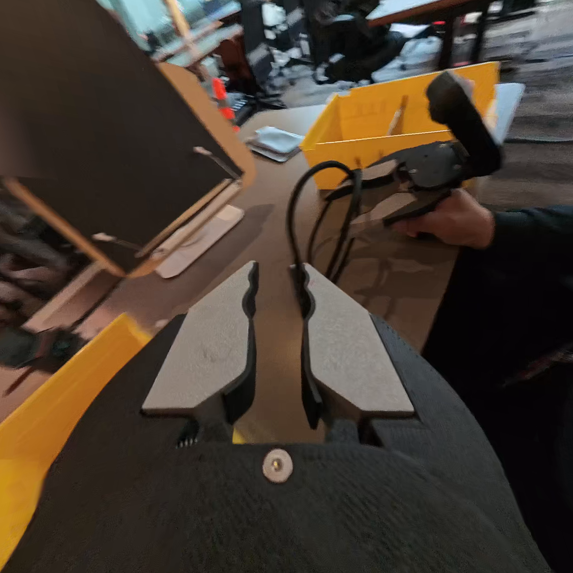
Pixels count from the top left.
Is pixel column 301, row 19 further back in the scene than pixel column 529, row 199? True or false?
true
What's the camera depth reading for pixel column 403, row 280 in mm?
361
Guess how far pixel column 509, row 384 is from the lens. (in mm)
356
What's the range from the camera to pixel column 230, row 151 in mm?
486
